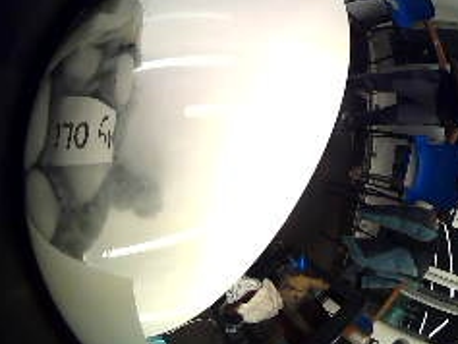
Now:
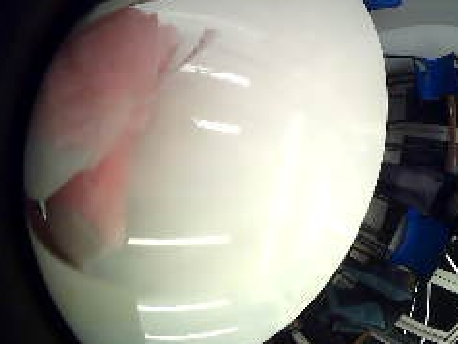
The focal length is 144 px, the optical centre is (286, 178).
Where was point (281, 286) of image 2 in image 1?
[224, 69]
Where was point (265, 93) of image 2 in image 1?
out of view
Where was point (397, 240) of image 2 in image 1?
[411, 175]
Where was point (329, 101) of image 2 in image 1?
out of view
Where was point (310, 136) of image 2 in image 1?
out of view
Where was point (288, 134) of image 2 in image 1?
out of view
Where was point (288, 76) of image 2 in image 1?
out of view
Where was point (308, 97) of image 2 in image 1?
out of view
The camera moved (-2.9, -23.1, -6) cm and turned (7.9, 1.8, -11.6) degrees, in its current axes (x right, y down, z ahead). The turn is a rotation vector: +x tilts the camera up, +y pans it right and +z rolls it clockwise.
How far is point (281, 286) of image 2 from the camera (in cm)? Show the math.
Same point in image 1: (224, 69)
Lens distortion: too large to triangulate
Estimated depth ~ 16.5 cm
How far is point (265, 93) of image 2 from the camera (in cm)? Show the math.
Same point in image 1: out of view, so can't triangulate
Estimated depth ~ 10.1 cm
